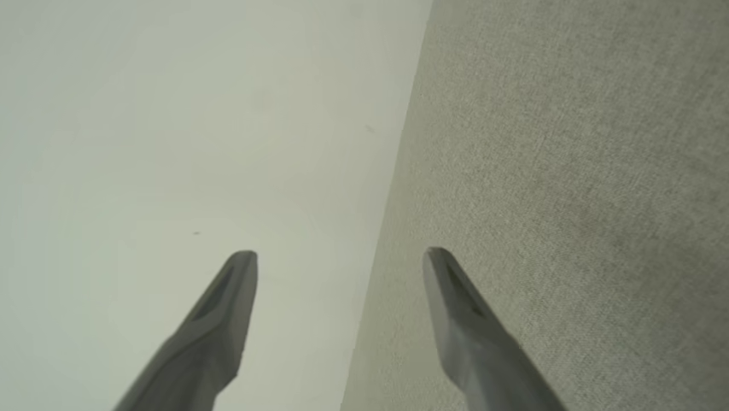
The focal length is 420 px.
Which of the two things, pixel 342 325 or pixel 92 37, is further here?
pixel 342 325

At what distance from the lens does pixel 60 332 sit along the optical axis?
2.333ft

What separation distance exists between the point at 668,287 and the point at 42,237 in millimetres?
766

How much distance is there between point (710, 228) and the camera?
0.118 m

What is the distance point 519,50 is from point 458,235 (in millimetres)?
104

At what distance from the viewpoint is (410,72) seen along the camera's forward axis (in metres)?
0.574

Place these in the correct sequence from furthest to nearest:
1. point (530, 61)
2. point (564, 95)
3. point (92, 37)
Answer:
point (92, 37) > point (530, 61) > point (564, 95)

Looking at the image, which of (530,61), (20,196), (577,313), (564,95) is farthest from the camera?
(20,196)

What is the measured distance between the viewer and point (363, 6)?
1.754 ft

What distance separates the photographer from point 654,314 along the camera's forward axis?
0.429 feet

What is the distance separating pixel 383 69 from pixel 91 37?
0.358 meters

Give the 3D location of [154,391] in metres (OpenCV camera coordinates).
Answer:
(-0.037, 0.032, 0.069)

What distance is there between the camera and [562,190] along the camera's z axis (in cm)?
17.5

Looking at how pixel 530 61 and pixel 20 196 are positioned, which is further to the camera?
pixel 20 196

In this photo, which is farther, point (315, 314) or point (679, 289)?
point (315, 314)

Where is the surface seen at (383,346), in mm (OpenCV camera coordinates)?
(18, 132, 382)

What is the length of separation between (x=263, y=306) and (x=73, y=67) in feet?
1.459

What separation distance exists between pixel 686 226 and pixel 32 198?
0.740 metres

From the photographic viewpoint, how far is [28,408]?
793 millimetres

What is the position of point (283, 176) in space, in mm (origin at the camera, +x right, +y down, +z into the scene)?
(-119, -43, 626)

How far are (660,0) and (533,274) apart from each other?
0.357 feet

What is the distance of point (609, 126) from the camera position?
0.156 meters

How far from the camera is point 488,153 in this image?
233mm
